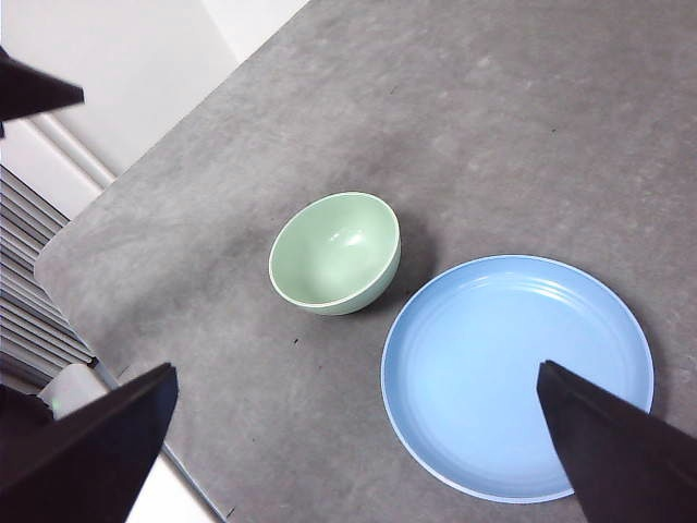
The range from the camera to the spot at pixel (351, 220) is 53 centimetres.
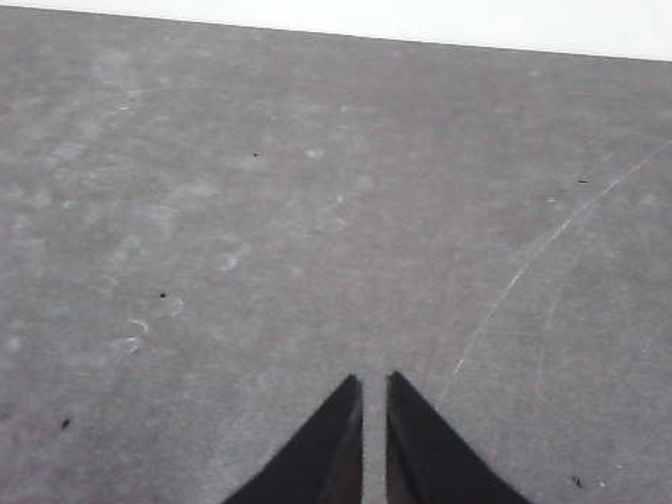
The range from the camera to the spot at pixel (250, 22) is 68 centimetres.
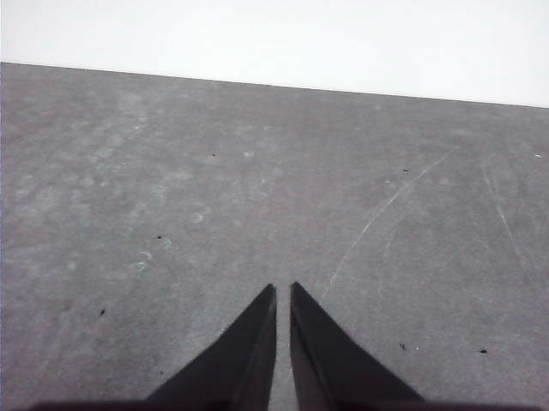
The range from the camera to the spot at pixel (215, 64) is 66 centimetres.
